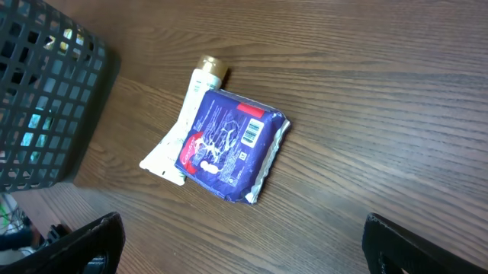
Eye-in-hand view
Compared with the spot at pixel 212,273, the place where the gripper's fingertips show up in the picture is higher.
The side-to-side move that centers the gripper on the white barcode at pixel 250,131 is 9 millimeters to the right.
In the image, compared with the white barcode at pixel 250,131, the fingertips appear lower.
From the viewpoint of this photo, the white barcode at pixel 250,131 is 306 millimeters away.
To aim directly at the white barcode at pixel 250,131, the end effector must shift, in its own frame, down.
